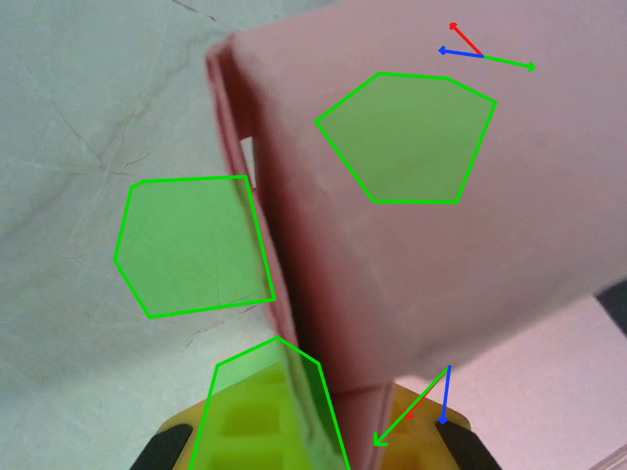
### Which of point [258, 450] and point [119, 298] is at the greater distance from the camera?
point [119, 298]

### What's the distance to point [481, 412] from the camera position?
16.6 cm

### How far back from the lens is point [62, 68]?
13.0 cm

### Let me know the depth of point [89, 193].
12.9 cm

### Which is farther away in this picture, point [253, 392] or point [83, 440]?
point [83, 440]

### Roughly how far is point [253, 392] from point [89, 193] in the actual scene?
9.5 cm

